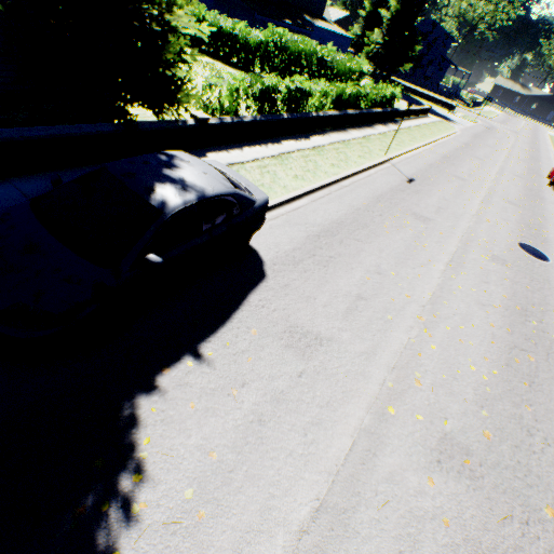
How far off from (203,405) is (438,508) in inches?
124

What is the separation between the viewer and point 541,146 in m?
43.5

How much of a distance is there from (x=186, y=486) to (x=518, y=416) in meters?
5.52

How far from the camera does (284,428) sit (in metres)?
4.47

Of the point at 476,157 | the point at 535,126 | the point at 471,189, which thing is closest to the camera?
the point at 471,189

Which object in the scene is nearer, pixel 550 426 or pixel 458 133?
pixel 550 426

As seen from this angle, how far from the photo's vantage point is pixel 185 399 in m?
4.36

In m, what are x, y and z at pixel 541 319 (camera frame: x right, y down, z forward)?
(6.64, 1.05, 8.79)

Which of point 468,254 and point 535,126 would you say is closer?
point 468,254

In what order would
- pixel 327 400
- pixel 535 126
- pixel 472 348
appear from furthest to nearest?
pixel 535 126 → pixel 472 348 → pixel 327 400

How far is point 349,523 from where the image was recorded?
12.7 ft

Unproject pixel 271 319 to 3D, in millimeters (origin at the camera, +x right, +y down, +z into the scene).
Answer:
(-94, 716, 5907)

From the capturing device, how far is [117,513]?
330 cm

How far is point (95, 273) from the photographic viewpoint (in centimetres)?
409

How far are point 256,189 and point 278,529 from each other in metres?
5.44

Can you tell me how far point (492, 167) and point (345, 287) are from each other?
21135mm

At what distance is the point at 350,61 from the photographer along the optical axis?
65.9ft

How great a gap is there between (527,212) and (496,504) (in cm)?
1609

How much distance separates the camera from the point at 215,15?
2304 cm

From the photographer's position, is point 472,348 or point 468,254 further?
point 468,254

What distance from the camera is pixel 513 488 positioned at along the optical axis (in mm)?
4829

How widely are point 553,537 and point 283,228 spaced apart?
683 centimetres

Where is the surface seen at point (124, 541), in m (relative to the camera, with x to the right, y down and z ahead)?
(-1.39, 2.40, 3.16)
